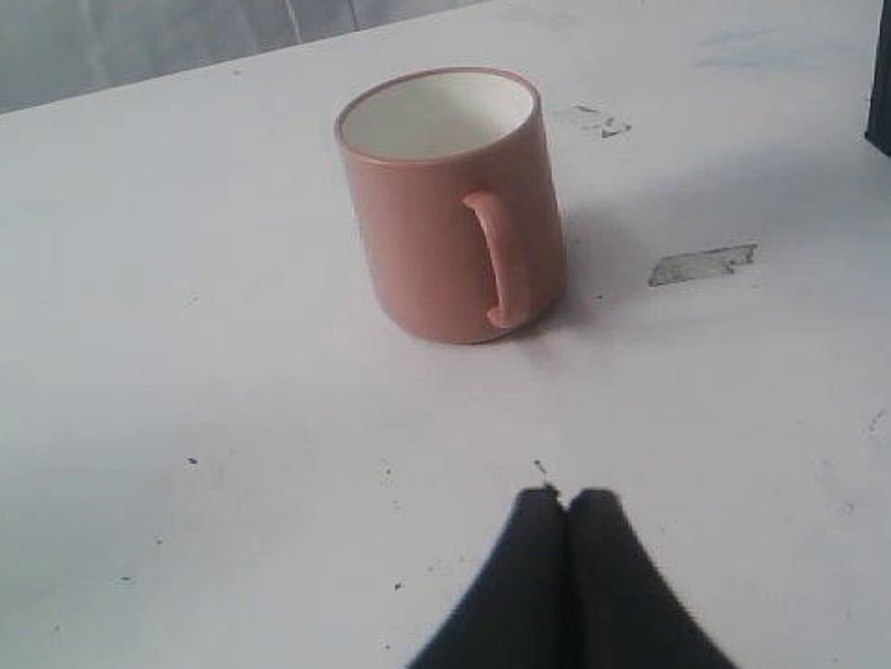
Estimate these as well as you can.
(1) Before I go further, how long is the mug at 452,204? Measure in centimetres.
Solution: That's around 11.8cm.
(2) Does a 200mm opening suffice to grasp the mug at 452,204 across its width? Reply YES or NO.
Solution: YES
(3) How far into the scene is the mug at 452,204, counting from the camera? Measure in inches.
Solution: I'd say 13.1in.
